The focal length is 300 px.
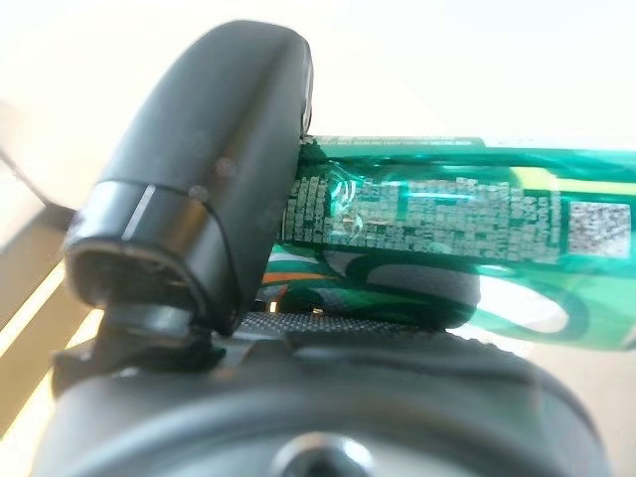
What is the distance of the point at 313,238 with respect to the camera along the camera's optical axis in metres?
0.075

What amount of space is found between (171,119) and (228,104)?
11 mm

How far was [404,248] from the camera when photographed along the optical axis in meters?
0.070

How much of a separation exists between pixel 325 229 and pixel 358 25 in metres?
0.225

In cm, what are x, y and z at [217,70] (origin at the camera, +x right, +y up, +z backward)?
(-1.6, 3.4, -6.1)

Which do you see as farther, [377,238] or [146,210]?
[377,238]

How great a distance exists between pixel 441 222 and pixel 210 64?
62mm

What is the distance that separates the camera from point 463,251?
6.9 cm

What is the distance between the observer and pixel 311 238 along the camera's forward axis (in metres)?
0.075

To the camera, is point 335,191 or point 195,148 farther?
point 335,191

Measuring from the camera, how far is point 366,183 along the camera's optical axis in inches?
2.95

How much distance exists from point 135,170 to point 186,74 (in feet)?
0.078

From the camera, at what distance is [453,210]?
0.071 m

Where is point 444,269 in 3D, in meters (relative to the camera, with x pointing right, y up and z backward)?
(0.035, -0.008, -0.071)

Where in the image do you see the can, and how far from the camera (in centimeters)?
(447, 229), 7.0 centimeters

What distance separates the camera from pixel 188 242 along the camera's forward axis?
0.048 metres

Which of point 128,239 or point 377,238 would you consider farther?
point 377,238

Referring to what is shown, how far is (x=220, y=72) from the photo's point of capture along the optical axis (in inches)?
2.40
